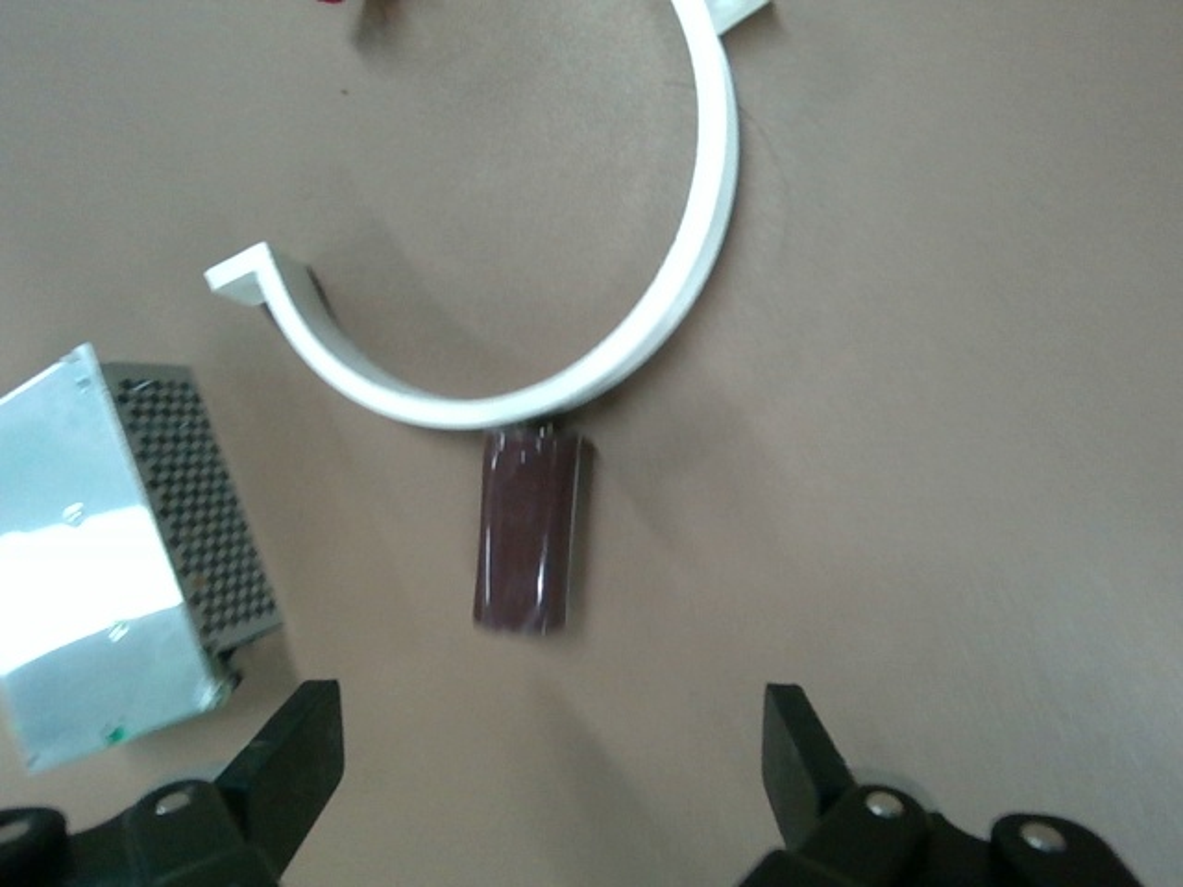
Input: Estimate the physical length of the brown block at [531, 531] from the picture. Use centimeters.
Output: close to 6.2 cm
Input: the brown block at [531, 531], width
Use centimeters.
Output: 2.9 cm, roughly.
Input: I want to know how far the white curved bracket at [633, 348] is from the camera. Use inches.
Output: The white curved bracket at [633, 348] sits about 8.0 in away.
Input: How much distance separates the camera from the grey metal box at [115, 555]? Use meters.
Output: Roughly 0.243 m from the viewpoint.
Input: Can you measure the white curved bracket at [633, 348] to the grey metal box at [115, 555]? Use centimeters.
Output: Just about 19.0 cm.
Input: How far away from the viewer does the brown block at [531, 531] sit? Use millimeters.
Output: 219 mm, roughly.
